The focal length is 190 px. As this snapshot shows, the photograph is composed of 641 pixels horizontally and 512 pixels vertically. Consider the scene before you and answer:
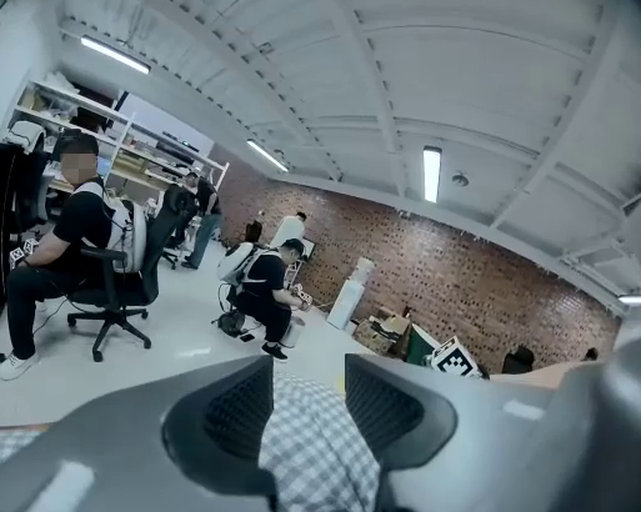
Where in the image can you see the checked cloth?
(311, 465)

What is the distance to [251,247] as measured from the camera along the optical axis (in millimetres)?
1521

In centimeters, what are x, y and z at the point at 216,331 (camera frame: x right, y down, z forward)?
(-94.1, 68.5, 150.2)

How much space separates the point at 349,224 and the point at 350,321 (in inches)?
72.52

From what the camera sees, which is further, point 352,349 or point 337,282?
point 337,282

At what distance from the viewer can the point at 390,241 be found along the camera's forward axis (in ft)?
10.941

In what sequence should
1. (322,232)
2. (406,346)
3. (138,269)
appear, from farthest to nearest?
(322,232) → (406,346) → (138,269)

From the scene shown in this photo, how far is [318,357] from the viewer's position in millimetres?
1891

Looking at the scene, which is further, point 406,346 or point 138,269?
point 406,346

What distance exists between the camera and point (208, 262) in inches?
112.76

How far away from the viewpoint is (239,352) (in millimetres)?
1405

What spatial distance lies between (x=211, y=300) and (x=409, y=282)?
9.752 feet

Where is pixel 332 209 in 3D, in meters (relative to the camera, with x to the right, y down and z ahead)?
(0.263, -0.977, 3.887)

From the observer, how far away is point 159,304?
1.366 m

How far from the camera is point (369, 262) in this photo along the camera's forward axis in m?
3.130

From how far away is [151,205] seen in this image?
2011 millimetres

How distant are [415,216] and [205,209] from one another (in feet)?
11.308

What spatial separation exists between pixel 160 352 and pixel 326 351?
1.714m
